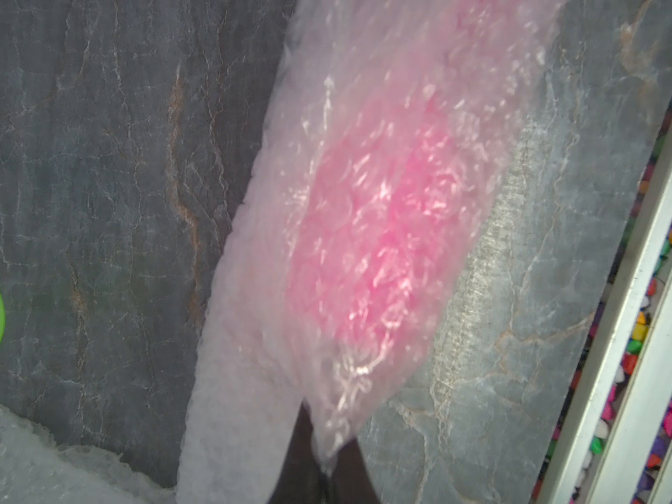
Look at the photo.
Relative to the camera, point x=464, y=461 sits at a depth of 186 mm.
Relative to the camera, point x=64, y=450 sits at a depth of 208 mm.
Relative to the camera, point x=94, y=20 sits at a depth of 194 mm.
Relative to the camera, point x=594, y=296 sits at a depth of 176 mm.
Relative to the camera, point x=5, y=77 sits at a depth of 203 mm.
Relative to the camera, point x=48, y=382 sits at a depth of 212 mm.
